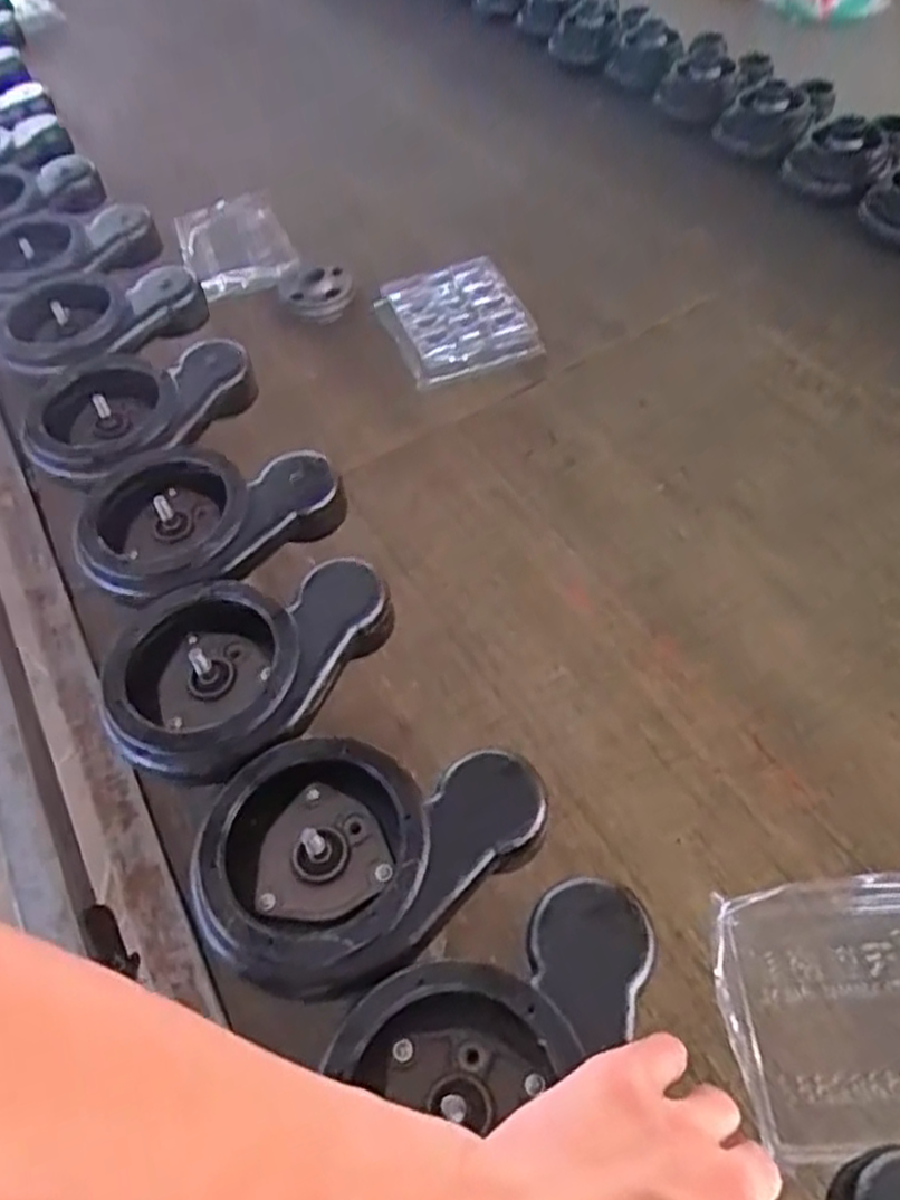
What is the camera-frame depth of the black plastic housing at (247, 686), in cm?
47.5
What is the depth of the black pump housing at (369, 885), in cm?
39.8
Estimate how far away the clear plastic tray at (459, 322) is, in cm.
91.1
